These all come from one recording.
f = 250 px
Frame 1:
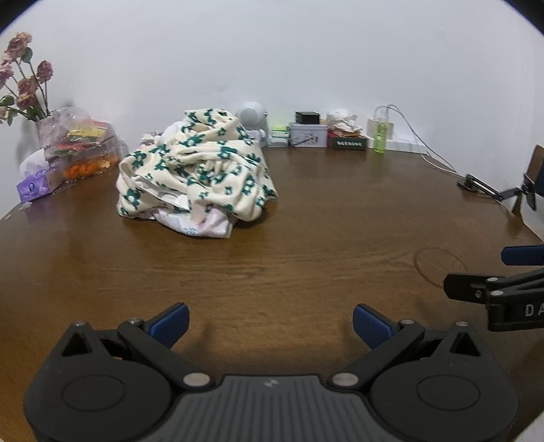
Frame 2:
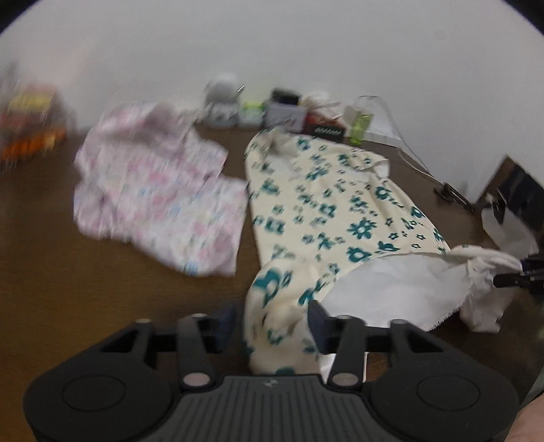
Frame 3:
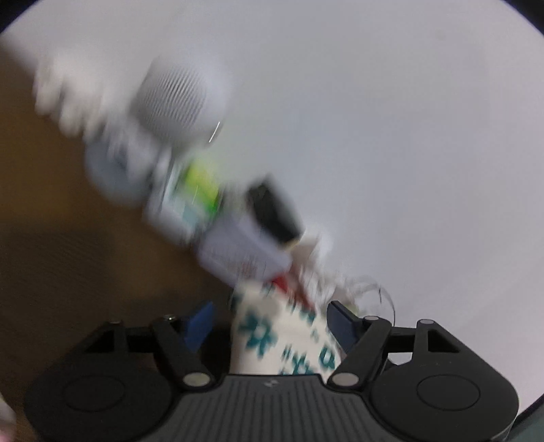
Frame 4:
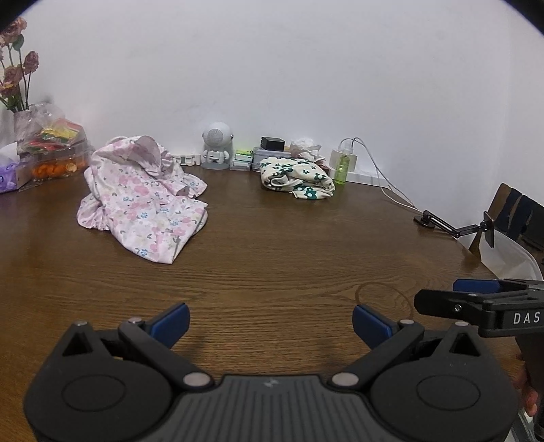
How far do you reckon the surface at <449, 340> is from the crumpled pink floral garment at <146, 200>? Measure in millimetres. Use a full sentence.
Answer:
Taking depth into account, the surface at <449, 340> and the crumpled pink floral garment at <146, 200> are 375 mm apart.
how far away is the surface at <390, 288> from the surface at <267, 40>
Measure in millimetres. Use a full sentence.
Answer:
In the real scene, the surface at <267, 40> and the surface at <390, 288> are separated by 702 mm, point to point.
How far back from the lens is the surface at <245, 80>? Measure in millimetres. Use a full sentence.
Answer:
Measured from the camera, the surface at <245, 80> is 605 mm away.
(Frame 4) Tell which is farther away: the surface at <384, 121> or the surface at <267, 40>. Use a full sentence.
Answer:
Of the surface at <384, 121> and the surface at <267, 40>, the more distant from the viewpoint is the surface at <384, 121>.
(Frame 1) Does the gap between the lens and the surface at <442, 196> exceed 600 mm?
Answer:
No
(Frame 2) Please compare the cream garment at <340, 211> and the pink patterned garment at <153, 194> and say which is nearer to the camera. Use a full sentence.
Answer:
Between the cream garment at <340, 211> and the pink patterned garment at <153, 194>, the one more in the foreground is the pink patterned garment.
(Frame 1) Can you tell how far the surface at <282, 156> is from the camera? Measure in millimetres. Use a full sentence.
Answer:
From the lens, the surface at <282, 156> is about 568 mm away.
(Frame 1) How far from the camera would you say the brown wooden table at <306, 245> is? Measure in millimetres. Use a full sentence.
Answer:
The camera sees the brown wooden table at <306, 245> at a depth of 275 mm.
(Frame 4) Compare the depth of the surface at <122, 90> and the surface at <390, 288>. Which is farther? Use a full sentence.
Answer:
Comparing the surface at <122, 90> with the surface at <390, 288>, the object at greater depth is the surface at <122, 90>.
